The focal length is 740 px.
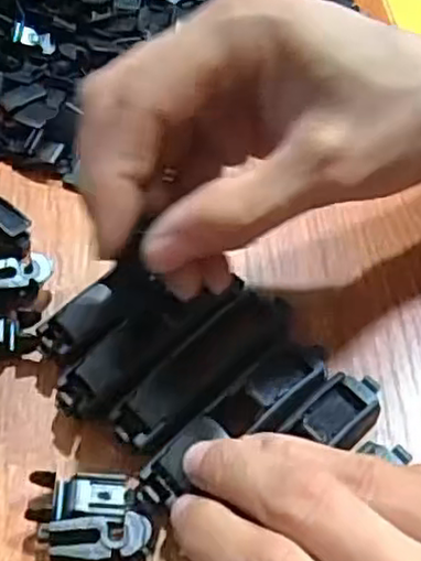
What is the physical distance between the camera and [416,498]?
6.58 inches

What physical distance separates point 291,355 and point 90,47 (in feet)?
0.553

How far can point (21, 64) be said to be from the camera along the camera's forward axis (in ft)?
1.038

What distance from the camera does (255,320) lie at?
0.806 ft

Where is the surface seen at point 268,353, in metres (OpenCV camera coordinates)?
(0.019, 0.022, 0.241)

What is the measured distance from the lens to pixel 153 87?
0.180m

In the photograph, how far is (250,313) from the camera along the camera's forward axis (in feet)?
0.807

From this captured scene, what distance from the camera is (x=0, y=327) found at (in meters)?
0.238

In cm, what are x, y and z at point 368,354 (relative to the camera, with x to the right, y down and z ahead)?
(5.4, 2.4, 25.8)

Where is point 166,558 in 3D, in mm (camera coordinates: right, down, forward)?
(-12, 74, 212)

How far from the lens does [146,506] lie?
0.207m

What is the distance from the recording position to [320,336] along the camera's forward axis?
253 mm

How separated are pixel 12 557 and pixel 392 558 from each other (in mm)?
105

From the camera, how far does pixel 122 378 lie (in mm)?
226
